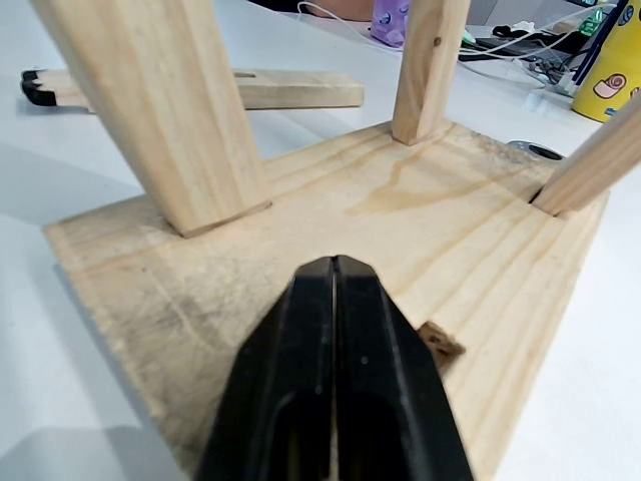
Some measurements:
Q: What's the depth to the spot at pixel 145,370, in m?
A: Roughly 0.082 meters.
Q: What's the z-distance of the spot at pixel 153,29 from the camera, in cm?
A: It's 8.1 centimeters away.
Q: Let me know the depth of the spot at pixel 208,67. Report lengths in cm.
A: Approximately 9.3 centimeters.
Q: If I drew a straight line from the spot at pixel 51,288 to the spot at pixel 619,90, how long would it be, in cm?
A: That's roughly 62.8 centimeters.
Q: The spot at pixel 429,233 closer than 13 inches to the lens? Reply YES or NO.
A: YES
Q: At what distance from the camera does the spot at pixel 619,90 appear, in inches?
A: It's roughly 16.0 inches from the lens.
